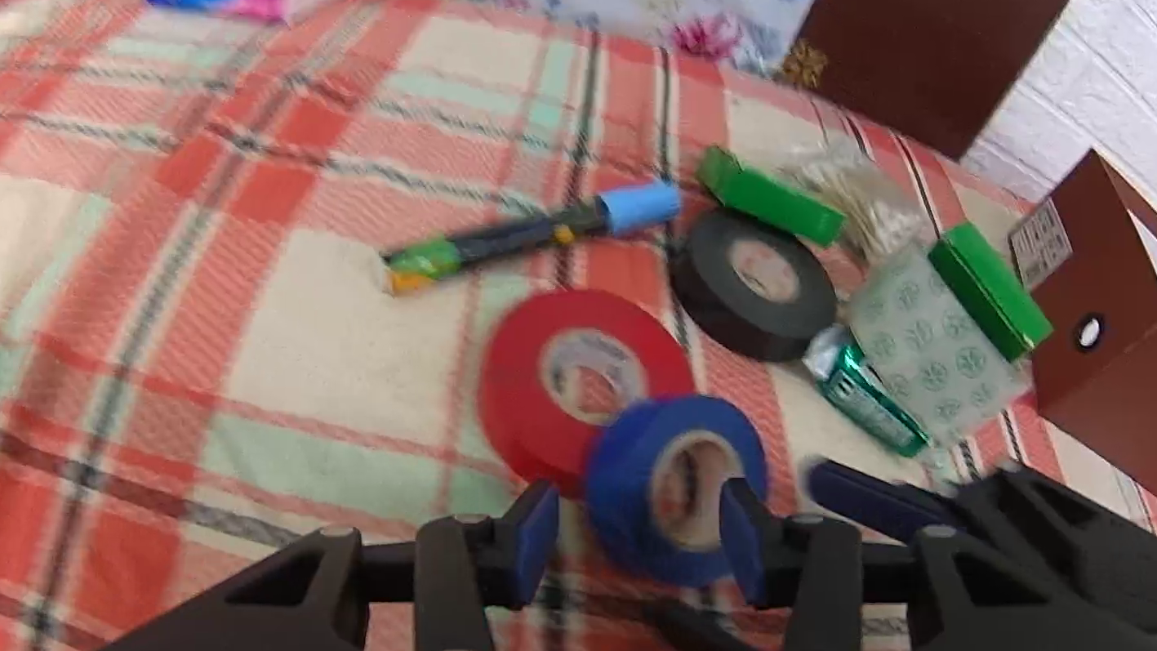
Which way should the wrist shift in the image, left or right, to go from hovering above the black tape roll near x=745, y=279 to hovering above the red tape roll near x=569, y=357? Left
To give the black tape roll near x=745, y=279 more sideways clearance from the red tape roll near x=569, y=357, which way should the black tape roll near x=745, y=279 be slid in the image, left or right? Right
